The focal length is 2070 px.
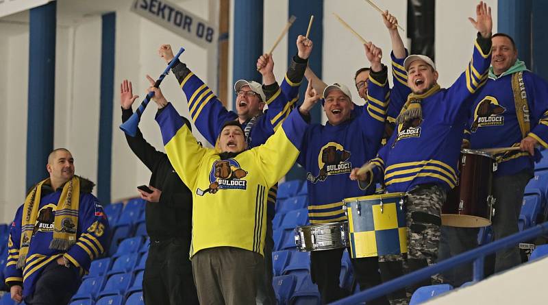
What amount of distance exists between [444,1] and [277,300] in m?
8.64

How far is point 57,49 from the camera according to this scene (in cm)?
3397

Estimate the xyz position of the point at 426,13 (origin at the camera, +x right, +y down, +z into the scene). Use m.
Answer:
(1.72, -1.57, 23.41)

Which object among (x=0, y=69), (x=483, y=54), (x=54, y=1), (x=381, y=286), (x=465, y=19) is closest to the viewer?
(x=381, y=286)

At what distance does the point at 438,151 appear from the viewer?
12.3 metres

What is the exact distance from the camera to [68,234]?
53.8 feet

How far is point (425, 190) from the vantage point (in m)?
12.1

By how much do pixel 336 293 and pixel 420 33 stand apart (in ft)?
34.0

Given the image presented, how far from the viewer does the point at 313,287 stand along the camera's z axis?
14984 millimetres

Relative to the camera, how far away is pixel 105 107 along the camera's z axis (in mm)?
32594

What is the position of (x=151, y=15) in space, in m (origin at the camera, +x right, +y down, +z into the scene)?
(-1.33, -1.50, 22.62)

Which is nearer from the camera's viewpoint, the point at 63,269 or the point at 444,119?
the point at 444,119

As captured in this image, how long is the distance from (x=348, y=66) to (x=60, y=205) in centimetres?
900

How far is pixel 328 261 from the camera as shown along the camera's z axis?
1323cm

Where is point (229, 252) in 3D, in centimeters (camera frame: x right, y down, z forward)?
(-27, 61, 1257)

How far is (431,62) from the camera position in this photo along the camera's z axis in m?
12.8

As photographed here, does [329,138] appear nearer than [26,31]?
Yes

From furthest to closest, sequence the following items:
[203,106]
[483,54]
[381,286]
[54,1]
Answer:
[54,1], [203,106], [483,54], [381,286]

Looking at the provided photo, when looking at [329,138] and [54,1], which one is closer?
[329,138]

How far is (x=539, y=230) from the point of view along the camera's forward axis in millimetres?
10477

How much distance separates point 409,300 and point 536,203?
3232 millimetres

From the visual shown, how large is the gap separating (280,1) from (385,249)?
14846 millimetres

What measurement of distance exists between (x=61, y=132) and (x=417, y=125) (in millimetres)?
21834
